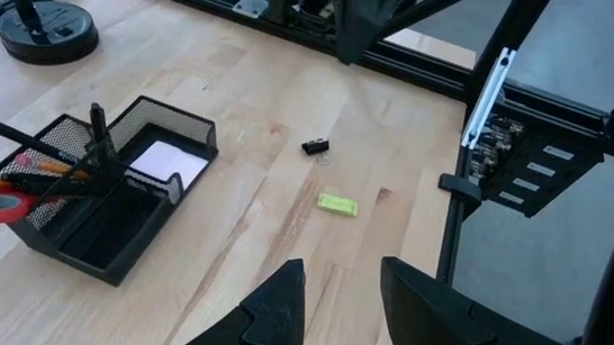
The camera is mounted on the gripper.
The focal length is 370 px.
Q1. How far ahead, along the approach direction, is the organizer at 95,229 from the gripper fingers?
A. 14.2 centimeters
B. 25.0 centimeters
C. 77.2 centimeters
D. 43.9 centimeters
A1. B. 25.0 centimeters

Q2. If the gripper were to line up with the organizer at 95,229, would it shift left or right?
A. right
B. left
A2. B. left

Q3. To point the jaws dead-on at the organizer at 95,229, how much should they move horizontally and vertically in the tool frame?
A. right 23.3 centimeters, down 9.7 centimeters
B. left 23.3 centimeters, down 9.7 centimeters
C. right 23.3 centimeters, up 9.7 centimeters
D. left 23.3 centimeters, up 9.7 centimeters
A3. B. left 23.3 centimeters, down 9.7 centimeters

